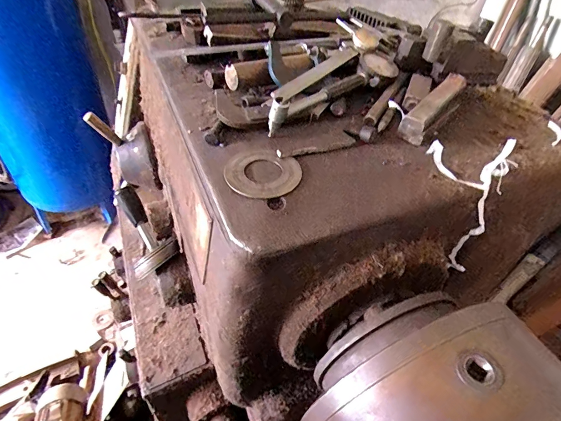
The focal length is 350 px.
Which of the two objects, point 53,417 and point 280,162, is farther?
point 53,417

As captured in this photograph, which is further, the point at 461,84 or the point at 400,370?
the point at 461,84

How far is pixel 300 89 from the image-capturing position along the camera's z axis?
0.403m

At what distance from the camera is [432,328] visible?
0.285 m

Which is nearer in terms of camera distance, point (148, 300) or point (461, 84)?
point (461, 84)

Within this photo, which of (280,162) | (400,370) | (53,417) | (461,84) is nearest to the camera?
(400,370)

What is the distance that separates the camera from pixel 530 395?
0.248 meters

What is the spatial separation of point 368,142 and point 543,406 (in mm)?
270

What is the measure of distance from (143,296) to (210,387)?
0.728ft

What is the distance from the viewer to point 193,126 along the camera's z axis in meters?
0.405

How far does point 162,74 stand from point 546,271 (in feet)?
5.601

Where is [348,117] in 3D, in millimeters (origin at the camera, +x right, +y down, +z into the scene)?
(82, -113, 429)

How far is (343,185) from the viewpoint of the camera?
34.2 centimetres

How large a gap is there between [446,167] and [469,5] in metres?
1.881

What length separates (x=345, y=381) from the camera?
29.2 centimetres

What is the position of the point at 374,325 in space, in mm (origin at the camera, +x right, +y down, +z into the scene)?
(90, 110, 335)

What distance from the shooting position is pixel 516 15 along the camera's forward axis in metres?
1.711

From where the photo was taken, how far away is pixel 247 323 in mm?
356

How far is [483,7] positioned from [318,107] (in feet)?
6.165

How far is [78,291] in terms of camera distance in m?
1.760

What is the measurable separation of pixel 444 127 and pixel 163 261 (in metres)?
0.412

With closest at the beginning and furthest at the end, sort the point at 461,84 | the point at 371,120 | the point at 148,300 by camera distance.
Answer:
1. the point at 371,120
2. the point at 461,84
3. the point at 148,300

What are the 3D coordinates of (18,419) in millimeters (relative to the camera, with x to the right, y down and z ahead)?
(-879, 702, 1181)
